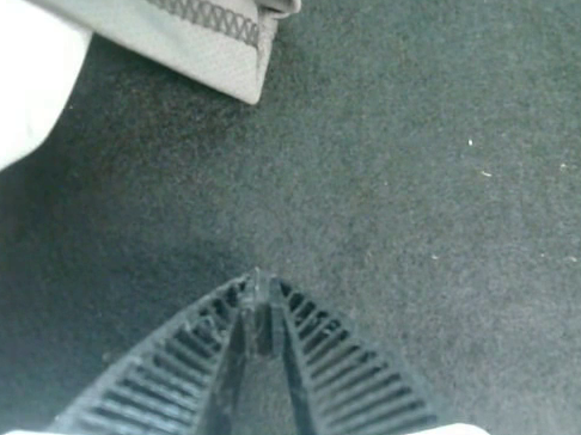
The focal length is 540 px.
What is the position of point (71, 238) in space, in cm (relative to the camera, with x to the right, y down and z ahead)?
(-5.5, 0.5, 13.8)

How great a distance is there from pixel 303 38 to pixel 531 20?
0.205 feet

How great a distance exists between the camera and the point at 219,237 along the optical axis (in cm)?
13.8

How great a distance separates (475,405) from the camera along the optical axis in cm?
13.3

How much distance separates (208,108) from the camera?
14.2 centimetres

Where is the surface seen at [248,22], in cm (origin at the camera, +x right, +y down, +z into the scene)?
(-1.1, -4.9, 13.5)

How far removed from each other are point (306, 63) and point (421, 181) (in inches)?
1.72

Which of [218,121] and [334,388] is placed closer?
[334,388]

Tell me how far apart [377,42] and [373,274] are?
0.204 feet

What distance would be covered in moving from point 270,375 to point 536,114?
0.097 meters

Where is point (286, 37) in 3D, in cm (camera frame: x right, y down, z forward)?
(-0.1, -4.8, 14.4)

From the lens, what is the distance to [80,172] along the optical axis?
0.459ft

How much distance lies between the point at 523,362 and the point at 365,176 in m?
0.061

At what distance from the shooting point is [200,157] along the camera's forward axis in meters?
0.140

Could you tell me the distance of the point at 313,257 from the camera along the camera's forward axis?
0.137 meters

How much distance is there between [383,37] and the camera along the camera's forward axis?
0.144m

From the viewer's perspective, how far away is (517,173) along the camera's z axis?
0.458ft

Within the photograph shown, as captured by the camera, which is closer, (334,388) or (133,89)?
(334,388)

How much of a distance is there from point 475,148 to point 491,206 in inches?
0.62

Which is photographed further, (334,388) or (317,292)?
(317,292)

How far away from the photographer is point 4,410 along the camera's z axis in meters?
0.134
